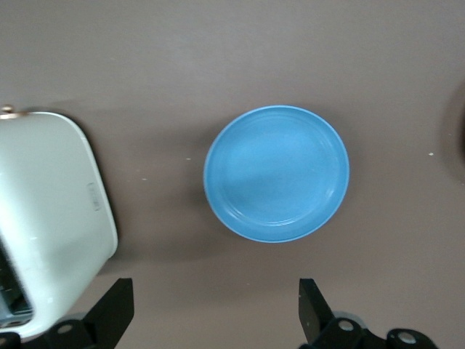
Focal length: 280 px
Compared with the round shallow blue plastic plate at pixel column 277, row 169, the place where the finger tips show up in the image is lower.
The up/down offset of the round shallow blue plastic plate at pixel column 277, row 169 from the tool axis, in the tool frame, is 53 mm up.
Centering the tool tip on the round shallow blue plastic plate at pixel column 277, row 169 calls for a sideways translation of 70 mm right.
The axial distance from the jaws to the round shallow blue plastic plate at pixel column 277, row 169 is 243 mm.
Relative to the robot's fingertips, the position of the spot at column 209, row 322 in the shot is lower.
